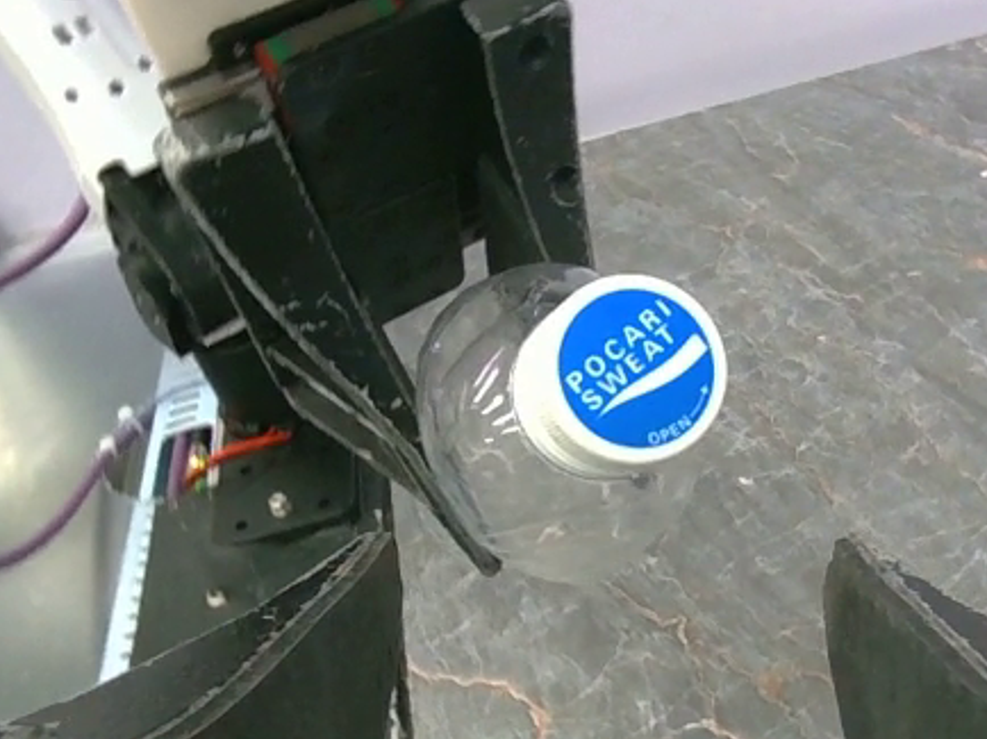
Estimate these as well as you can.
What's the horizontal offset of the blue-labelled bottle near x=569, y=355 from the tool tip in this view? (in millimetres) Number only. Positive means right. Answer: -6
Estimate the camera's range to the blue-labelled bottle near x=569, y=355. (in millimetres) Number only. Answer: 144
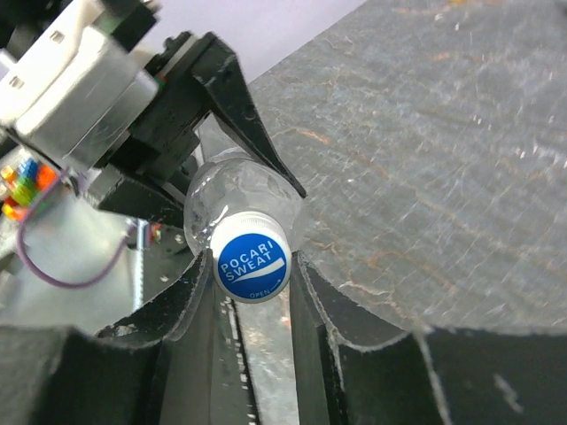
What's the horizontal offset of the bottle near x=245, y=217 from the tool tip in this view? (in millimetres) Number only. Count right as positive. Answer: -3
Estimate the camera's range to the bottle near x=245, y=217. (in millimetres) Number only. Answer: 140
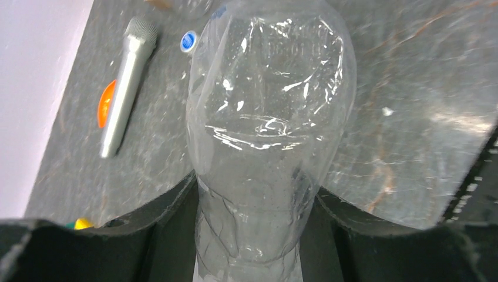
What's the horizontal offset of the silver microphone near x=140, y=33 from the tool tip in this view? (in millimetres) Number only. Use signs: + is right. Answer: -166
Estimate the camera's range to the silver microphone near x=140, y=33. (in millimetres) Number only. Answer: 382
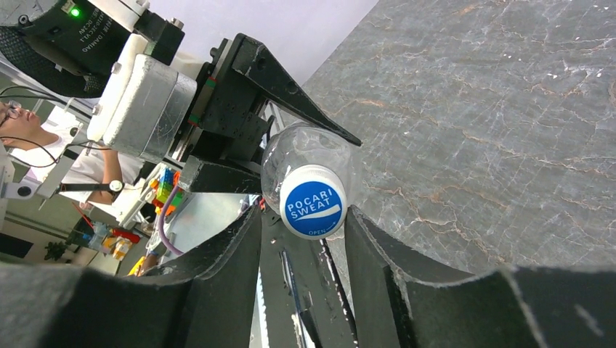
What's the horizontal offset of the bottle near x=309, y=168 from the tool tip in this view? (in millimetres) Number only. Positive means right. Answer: +3
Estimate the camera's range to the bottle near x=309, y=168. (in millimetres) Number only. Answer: 140
